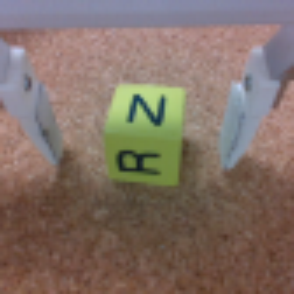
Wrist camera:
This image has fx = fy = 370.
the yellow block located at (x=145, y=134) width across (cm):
3.2
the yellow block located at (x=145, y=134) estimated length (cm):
4.5
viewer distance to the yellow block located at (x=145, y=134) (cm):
15.7
